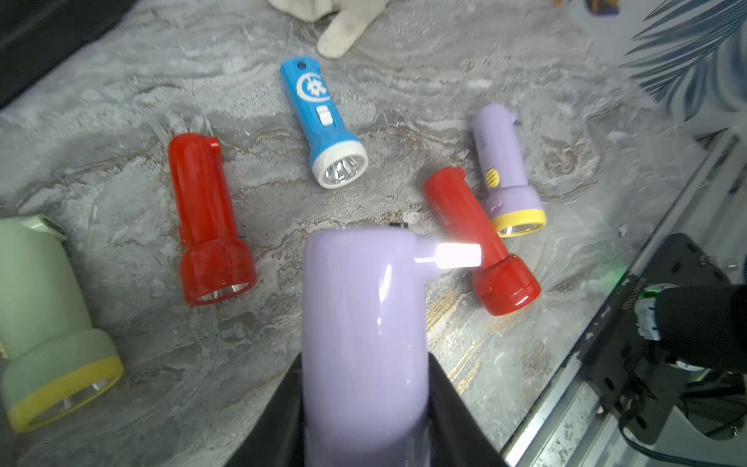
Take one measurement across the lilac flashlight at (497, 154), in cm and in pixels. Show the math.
True size ≈ 11.9 cm
Edges: (483, 108), (522, 234)
Size in the image = √((522 - 483)² + (234 - 108)²) = 132 px
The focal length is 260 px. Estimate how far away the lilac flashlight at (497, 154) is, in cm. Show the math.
Depth = focal length × true size / size in the image = 260 × 11.9 / 132 = 23.4 cm
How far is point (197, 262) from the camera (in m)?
0.170
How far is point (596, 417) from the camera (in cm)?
22.1
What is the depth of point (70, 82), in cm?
22.7
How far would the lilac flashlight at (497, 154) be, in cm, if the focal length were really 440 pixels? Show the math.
Depth = focal length × true size / size in the image = 440 × 11.9 / 132 = 39.7 cm
